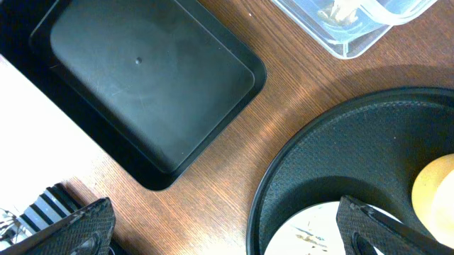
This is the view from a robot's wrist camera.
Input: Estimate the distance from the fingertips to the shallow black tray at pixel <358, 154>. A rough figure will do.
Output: 24 cm
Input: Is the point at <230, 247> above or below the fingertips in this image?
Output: below
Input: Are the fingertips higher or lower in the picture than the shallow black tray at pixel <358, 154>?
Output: lower
